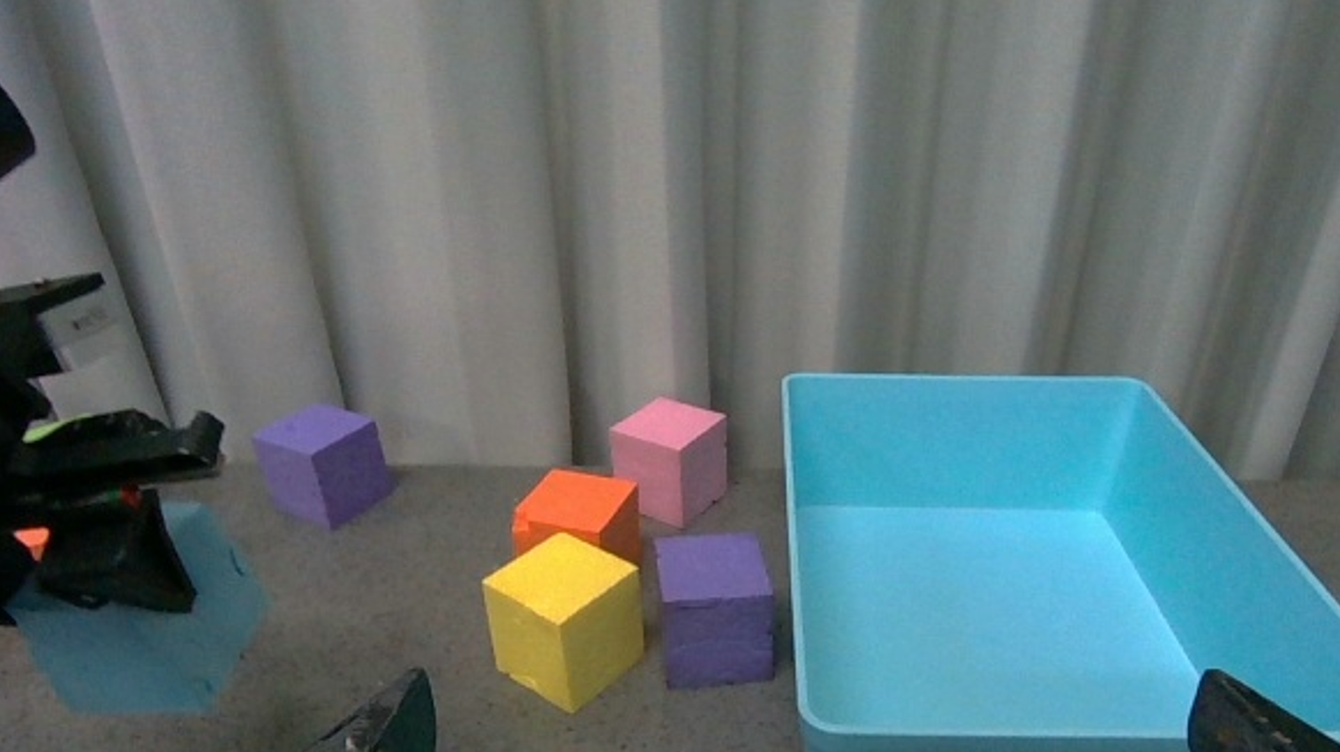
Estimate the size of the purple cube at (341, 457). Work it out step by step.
True size: about 8.4 cm
Edge pixels: (271, 490), (380, 440)
Size in the image = sqrt((380 - 271)^2 + (490 - 440)^2) = 120 px
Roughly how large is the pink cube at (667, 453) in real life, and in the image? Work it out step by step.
True size: about 9.1 cm
Edge pixels: (667, 400), (667, 522)
Size in the image = 522 - 400 = 122 px
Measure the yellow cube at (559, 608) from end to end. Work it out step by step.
True size: about 8.2 cm
Edge pixels: (523, 557), (611, 681)
Size in the image = sqrt((611 - 523)^2 + (681 - 557)^2) = 152 px
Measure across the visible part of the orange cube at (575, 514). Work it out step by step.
True size: about 7.4 cm
Edge pixels: (516, 510), (637, 519)
Size in the image = sqrt((637 - 516)^2 + (519 - 510)^2) = 121 px
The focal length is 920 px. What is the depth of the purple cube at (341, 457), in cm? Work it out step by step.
Distance = focal length * true size / size in the image = 920 * 8.4 / 120 = 64.4 cm
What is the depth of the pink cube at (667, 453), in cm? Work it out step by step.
Distance = focal length * true size / size in the image = 920 * 9.1 / 122 = 68.6 cm
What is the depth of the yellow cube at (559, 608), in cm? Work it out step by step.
Distance = focal length * true size / size in the image = 920 * 8.2 / 152 = 49.6 cm
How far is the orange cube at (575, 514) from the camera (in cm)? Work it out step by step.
Distance = focal length * true size / size in the image = 920 * 7.4 / 121 = 56.3 cm
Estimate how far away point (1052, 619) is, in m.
0.549
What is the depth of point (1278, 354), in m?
0.686
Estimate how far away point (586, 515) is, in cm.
54.0
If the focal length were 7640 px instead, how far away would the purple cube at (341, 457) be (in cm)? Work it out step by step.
Distance = focal length * true size / size in the image = 7640 * 8.4 / 120 = 534.8 cm
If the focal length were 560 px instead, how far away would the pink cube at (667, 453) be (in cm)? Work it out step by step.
Distance = focal length * true size / size in the image = 560 * 9.1 / 122 = 41.8 cm
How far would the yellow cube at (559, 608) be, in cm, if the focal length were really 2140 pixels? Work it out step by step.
Distance = focal length * true size / size in the image = 2140 * 8.2 / 152 = 115.4 cm
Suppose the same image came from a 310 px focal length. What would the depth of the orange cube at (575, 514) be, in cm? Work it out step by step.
Distance = focal length * true size / size in the image = 310 * 7.4 / 121 = 19.0 cm
